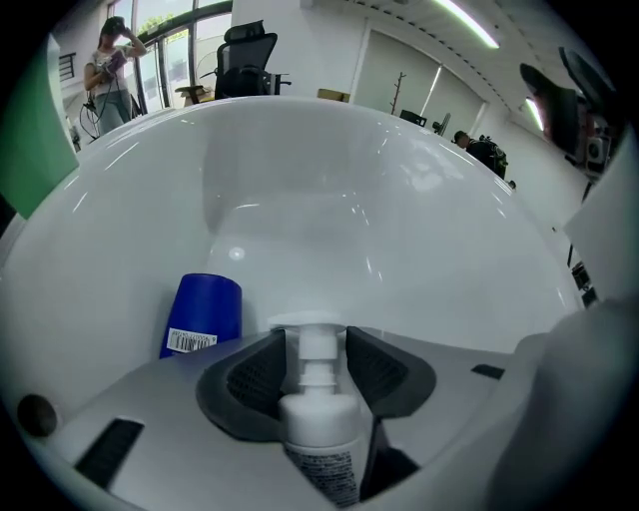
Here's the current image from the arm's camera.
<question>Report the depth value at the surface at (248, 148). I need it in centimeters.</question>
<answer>About 12.9cm.</answer>
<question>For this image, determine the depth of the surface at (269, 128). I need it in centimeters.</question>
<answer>About 12.2cm.</answer>
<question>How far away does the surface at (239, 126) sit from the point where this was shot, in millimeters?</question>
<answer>About 111mm.</answer>
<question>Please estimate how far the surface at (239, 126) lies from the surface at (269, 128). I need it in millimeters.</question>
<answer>About 30mm.</answer>
